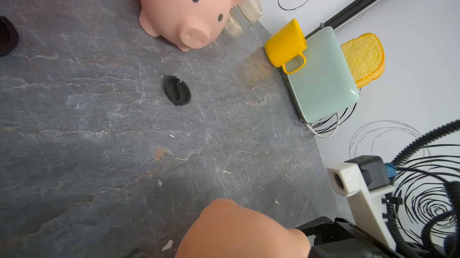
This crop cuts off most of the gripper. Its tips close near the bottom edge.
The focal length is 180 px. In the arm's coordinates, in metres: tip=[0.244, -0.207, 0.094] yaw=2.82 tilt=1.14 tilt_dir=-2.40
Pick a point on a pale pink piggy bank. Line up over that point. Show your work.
Pale pink piggy bank: at (186, 17)
Spot straight below the gripper: (150, 247)
Error right in the image ≈ -0.027 m, after correcting for the viewing angle (in raw pixels, the point is right of the landing spot)
Error up in the image ≈ 0.200 m
Image right, in the arm's axes = (cos(yaw), sin(yaw)) = (cos(2.82), sin(2.82)) = (-0.949, 0.316)
Image up, in the arm's axes = (-sin(yaw), cos(yaw)) = (-0.316, -0.949)
Move = error right * image right + error up * image up = -0.027 * (-0.949, 0.316) + 0.200 * (-0.316, -0.949) = (-0.038, -0.198) m
Target = tip + move = (0.244, -0.207) + (-0.038, -0.198) = (0.206, -0.405) m
Distance to move = sqrt((-0.038)^2 + (-0.198)^2) = 0.202 m
Lined up already (within 0.02 m)? 0.202 >= 0.02, so no
